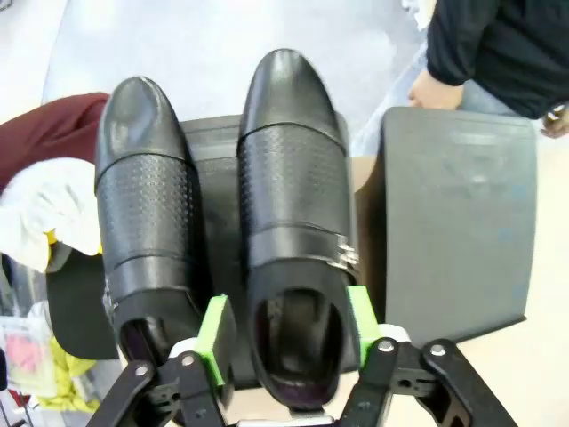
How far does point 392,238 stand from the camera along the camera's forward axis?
0.29m

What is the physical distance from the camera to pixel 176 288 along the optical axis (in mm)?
185

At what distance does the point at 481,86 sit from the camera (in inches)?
18.08

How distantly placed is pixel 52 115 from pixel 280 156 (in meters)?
0.55

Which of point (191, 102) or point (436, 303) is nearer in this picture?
point (436, 303)

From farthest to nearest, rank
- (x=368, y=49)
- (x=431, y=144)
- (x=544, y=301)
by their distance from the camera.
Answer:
(x=368, y=49)
(x=544, y=301)
(x=431, y=144)

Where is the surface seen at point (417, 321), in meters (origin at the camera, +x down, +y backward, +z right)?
(0.106, -0.303, 0.134)

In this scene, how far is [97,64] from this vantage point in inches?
42.47

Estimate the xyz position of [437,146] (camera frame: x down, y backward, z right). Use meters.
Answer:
(-0.068, -0.278, 0.143)

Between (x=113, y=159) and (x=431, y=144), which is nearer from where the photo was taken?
(x=113, y=159)

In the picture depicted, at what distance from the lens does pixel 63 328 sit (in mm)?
776

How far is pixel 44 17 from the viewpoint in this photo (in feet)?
3.60

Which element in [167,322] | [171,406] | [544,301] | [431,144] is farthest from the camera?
[544,301]

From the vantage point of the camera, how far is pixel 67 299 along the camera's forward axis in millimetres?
789

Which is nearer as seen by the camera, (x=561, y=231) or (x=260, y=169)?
(x=260, y=169)

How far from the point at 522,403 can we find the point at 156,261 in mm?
585

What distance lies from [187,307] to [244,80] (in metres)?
1.08

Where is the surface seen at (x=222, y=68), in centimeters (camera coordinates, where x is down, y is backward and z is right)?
(-55.8, -110.7, -23.9)

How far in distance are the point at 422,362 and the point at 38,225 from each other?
0.89 meters

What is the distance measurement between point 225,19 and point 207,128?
115.1cm

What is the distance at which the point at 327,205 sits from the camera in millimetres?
204

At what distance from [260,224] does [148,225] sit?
72 mm

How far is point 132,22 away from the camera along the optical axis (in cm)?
110.7
